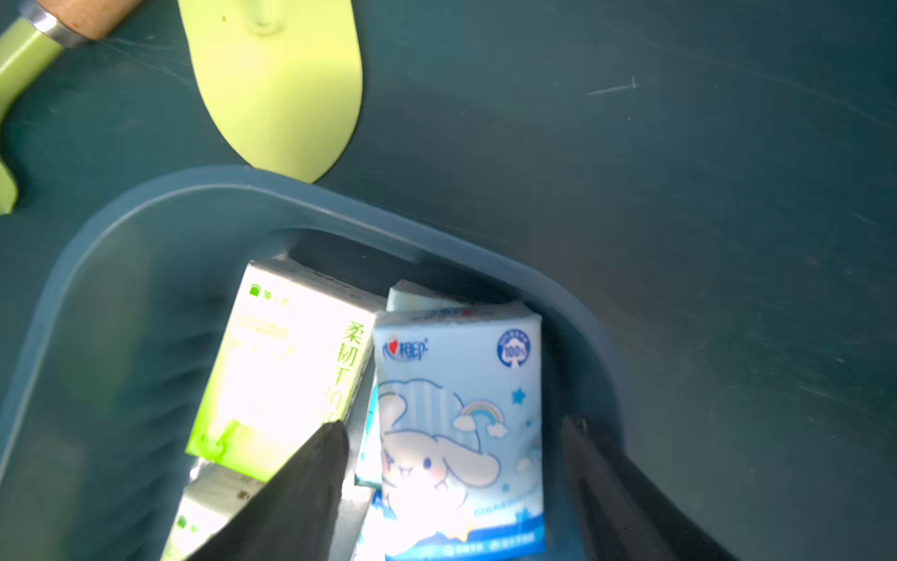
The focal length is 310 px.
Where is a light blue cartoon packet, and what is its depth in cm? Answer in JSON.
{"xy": [459, 359], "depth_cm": 9.5}
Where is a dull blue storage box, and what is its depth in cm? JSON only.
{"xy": [104, 394], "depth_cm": 9.3}
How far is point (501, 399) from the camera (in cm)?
9.7
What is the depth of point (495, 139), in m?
0.149
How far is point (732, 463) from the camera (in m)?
0.156
